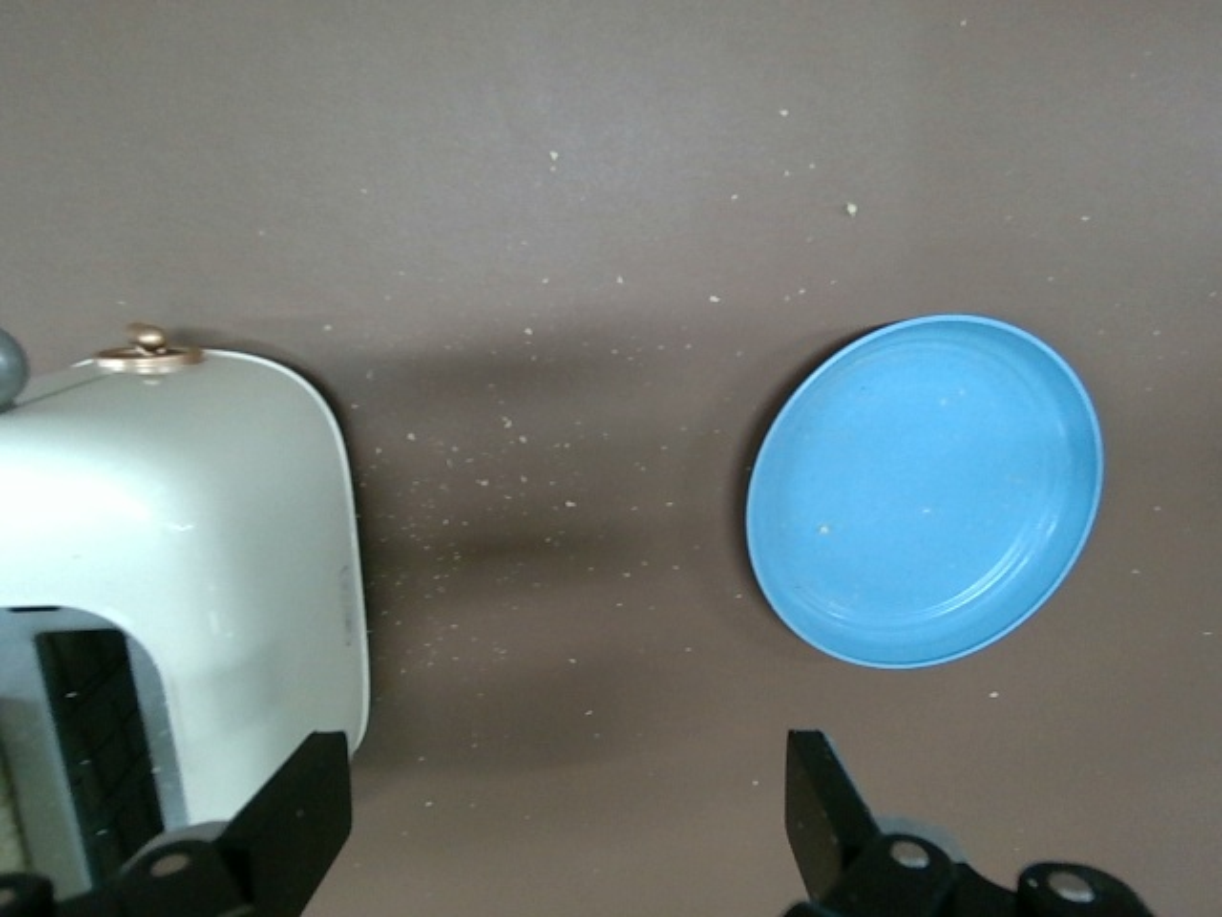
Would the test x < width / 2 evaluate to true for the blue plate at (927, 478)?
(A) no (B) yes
(A)
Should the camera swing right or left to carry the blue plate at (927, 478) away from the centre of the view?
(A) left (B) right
(A)
